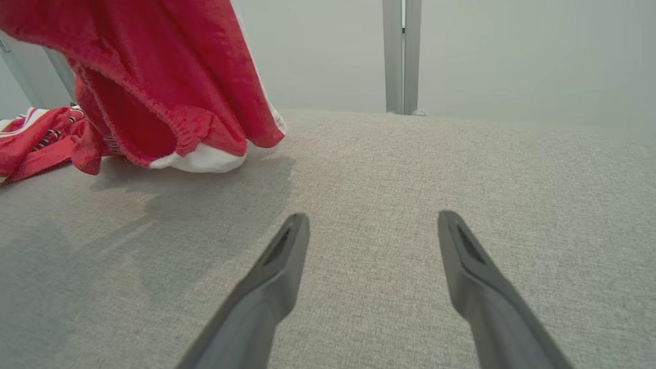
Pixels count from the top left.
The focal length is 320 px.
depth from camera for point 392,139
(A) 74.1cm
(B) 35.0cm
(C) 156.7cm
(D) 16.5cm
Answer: (B) 35.0cm
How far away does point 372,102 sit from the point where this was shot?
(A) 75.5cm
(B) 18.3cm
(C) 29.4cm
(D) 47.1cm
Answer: (A) 75.5cm
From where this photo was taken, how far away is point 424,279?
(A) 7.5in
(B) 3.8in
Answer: (A) 7.5in
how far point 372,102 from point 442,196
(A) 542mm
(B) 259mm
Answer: (A) 542mm
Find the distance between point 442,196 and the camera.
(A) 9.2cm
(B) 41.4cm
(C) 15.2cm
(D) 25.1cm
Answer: (D) 25.1cm
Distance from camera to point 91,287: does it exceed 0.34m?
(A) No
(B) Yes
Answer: (A) No
